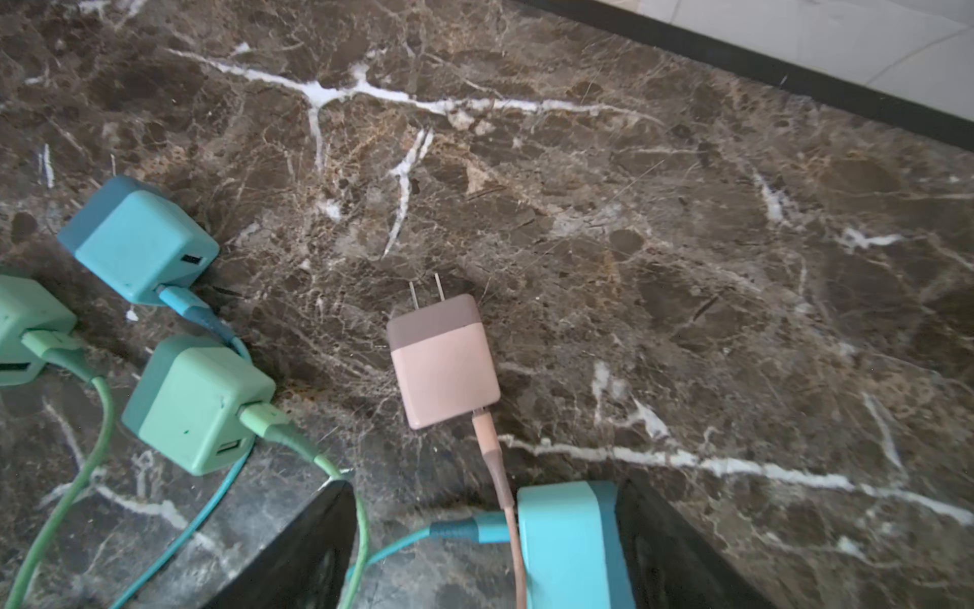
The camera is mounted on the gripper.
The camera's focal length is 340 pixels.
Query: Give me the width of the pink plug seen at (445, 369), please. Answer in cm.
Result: ~4.1 cm.
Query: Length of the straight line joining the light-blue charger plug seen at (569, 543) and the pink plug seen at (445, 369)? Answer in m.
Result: ~0.079 m.
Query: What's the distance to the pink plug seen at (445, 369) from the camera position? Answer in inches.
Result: ~5.7 in.
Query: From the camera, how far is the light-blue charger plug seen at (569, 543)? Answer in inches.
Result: ~5.2 in.
